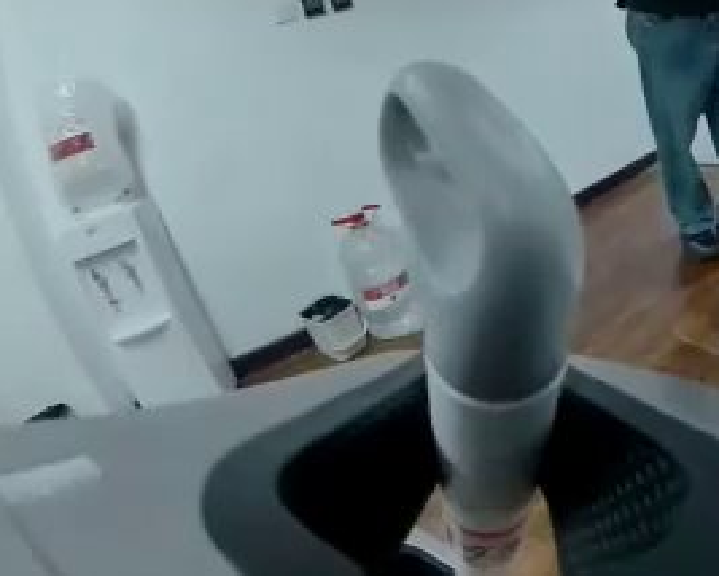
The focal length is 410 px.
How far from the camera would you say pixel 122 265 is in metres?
1.440

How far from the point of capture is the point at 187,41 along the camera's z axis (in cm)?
143.3

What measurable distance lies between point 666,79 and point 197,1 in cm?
177.3

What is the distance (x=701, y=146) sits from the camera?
6.735ft

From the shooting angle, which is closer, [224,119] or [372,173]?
[224,119]

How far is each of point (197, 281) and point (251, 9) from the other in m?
1.116

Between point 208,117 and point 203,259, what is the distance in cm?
56.9

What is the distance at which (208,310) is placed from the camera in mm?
1829

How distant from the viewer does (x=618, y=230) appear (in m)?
1.652

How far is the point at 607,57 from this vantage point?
1735mm

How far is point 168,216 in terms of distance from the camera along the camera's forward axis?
65.57 inches

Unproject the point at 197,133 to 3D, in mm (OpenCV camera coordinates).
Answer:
(-663, -563, 1574)

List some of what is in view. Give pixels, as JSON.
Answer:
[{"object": "gray grip", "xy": [480, 257]}]

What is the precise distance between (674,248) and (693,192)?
0.299 metres

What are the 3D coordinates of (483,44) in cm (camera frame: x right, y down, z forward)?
(53.5, -112.7, 161.3)

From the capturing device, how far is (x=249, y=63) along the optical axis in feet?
4.938

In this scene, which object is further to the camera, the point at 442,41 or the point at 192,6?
the point at 442,41

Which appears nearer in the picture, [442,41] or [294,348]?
[442,41]
